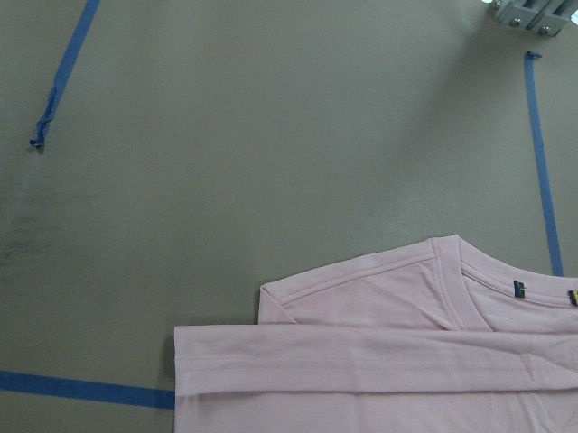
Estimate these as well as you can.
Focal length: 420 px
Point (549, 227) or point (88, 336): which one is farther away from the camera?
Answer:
point (549, 227)
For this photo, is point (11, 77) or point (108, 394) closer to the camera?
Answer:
point (108, 394)
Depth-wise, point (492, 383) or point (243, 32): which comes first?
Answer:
point (492, 383)
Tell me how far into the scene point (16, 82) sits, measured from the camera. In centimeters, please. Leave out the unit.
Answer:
30.6
